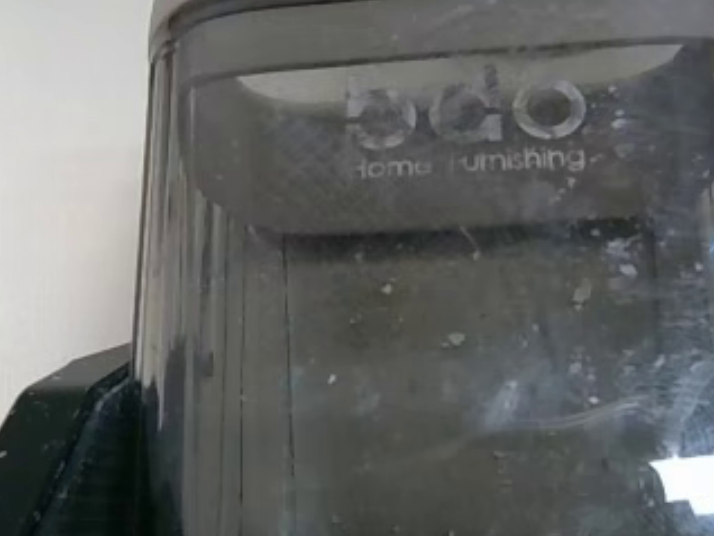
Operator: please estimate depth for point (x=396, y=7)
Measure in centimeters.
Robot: 8.6 centimeters
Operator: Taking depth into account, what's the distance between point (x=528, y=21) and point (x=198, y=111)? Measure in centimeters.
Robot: 3.3 centimeters
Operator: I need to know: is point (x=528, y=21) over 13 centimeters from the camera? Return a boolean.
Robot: false
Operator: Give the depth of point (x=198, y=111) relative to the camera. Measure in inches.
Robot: 3.4 inches
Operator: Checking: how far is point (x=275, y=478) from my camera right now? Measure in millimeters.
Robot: 74 millimeters
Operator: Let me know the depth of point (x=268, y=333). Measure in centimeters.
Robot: 7.8 centimeters
